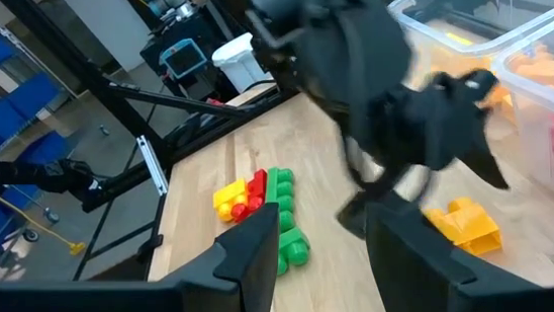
The spot at pixel <120, 226> is at a depth of 2768 mm.
The spot at pixel <127, 299> is at a depth of 34 mm.
The spot at pixel <506, 4> is at a depth of 492 mm.
The spot at pixel <173, 49> is at a depth of 2678 mm.
